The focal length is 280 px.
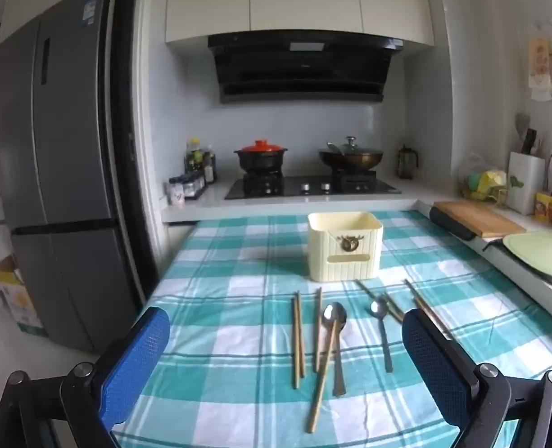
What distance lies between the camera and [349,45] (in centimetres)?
105.1

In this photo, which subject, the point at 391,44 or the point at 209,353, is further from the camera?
the point at 391,44

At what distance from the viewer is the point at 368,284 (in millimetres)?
592

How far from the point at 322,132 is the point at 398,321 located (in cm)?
125.9

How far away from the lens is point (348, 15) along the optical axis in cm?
95.8

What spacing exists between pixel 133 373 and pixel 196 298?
526mm

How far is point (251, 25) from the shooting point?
0.976 m

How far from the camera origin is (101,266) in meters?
1.042

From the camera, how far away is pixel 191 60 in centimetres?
133.7

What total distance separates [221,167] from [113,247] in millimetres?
778

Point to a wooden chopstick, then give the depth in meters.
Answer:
(318, 389), 0.335 meters

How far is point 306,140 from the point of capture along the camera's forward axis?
152.3cm

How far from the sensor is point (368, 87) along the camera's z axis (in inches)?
52.55

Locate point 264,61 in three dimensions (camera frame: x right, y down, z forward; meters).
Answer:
(-0.061, -0.801, 1.202)

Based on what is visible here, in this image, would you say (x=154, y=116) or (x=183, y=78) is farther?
(x=183, y=78)

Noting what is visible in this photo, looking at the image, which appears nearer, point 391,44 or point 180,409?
point 180,409

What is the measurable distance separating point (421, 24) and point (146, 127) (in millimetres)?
1329

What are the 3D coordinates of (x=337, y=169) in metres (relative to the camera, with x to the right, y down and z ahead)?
(0.289, -0.258, 1.269)
